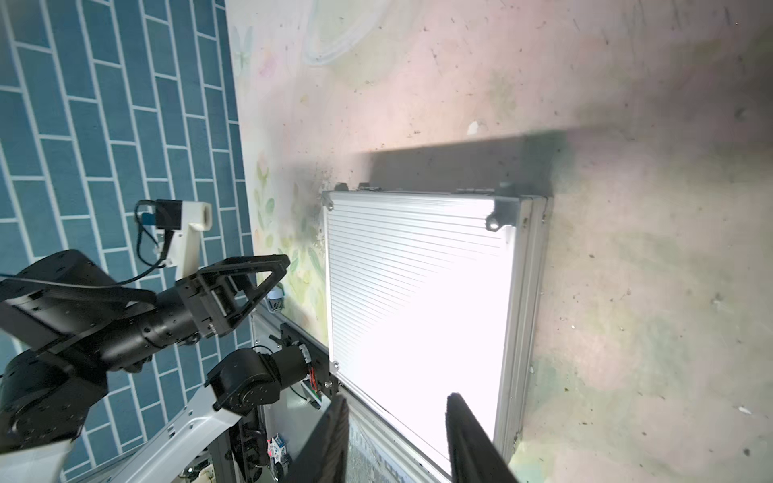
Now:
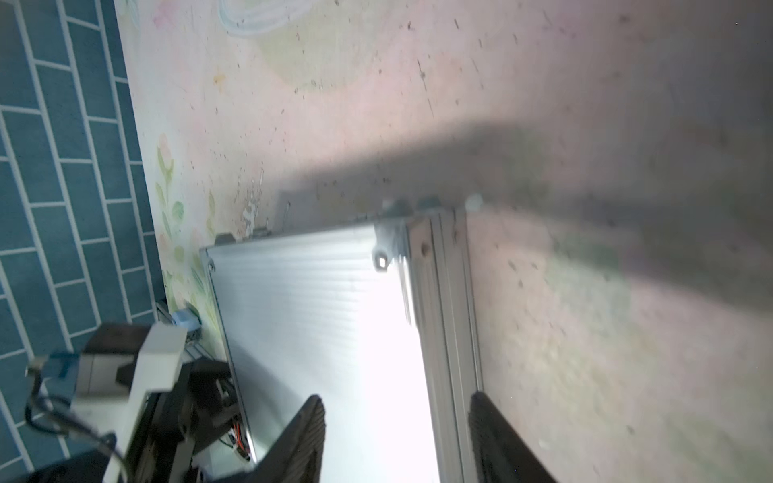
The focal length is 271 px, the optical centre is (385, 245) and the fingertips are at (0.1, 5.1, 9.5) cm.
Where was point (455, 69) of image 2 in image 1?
[453, 46]
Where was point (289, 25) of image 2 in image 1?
[350, 50]
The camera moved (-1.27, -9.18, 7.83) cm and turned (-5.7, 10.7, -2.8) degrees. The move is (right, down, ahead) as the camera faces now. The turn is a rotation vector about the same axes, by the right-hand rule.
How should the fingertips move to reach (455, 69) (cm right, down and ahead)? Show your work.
Match in image 1: (453, 46)
Lens distortion: small, but non-square pixels can throw off triangulation
Estimated depth ≈ 14.5 cm
Right of the camera ≈ 3.7 cm
Down from the camera ≈ -8.8 cm
Offset = (right, down, depth) - fingertips = (3.7, -8.8, 14.5) - (0.1, 5.1, 9.5) = (3.6, -13.9, 5.0) cm
Is that point where the fingertips would close? no
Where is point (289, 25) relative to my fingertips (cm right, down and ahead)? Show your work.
Match in image 1: (350, 50)
Lens distortion: small, but non-square pixels can throw off triangulation
Estimated depth ≈ 20.6 cm
Right of the camera ≈ -7.4 cm
Down from the camera ≈ -15.7 cm
Offset = (right, down, depth) - fingertips = (-7.4, -15.7, 20.6) - (0.1, 5.1, 9.5) = (-7.5, -20.8, 11.1) cm
Is that point where the fingertips would close? no
